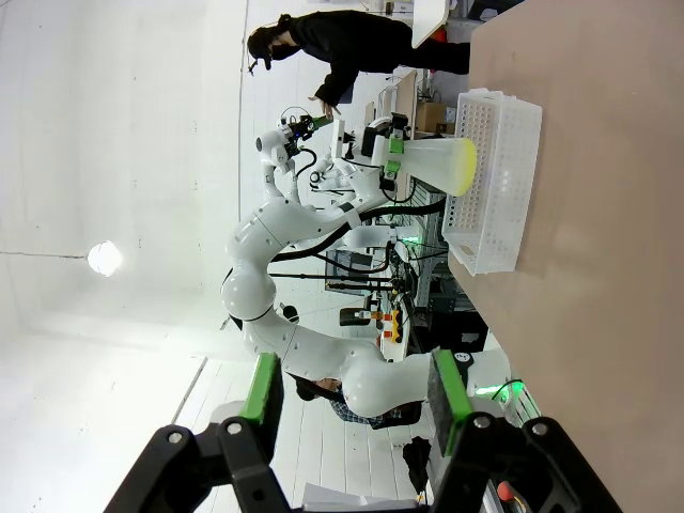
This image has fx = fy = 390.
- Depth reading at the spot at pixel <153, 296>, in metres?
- 4.54 m
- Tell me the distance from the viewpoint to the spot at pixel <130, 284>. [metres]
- 4.47 m
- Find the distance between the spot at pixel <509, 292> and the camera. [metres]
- 0.61 m
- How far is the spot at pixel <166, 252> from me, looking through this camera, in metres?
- 4.42 m
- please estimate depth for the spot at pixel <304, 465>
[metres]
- 2.51 m
